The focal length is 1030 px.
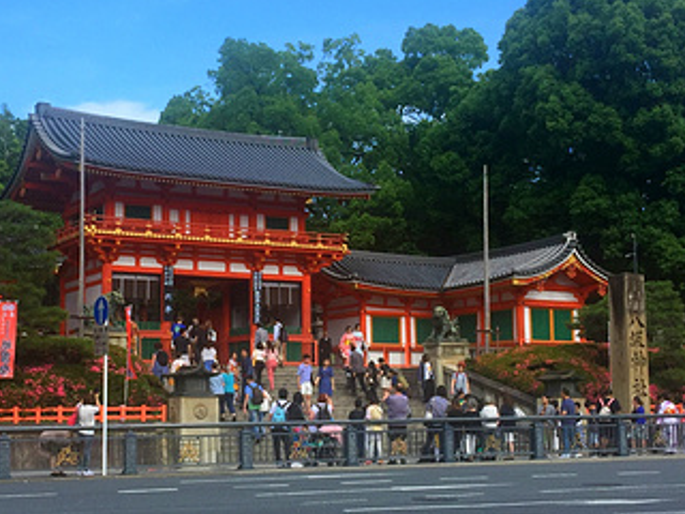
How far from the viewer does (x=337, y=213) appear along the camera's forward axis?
5387 cm

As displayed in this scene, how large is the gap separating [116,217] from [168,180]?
8.18 ft

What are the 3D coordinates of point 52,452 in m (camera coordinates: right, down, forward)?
(-5.96, 4.02, 20.71)

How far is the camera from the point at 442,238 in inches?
2213

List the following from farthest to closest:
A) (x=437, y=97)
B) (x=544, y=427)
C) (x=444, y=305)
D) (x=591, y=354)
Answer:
(x=437, y=97)
(x=444, y=305)
(x=591, y=354)
(x=544, y=427)

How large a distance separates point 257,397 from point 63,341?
5926 millimetres

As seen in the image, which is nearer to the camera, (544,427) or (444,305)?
(544,427)

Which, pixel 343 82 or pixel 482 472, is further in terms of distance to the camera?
pixel 343 82

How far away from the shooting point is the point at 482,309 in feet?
148

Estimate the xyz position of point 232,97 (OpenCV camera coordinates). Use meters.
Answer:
(-6.06, -8.70, 56.68)

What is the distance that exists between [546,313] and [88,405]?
26411 mm

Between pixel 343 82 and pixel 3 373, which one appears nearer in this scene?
pixel 3 373

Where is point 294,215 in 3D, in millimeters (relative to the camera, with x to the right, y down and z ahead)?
(-2015, -1713, 42799)

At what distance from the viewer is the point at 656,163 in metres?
47.9

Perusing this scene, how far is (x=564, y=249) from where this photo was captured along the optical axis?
142 feet

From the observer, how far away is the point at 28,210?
27523mm

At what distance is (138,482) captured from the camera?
17719mm

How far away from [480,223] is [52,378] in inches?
1195

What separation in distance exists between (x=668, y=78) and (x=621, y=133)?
3264mm

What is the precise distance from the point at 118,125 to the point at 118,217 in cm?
566

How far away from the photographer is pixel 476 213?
53.6 metres

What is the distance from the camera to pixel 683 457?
24.5m

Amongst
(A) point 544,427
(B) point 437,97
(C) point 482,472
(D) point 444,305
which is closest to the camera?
(C) point 482,472
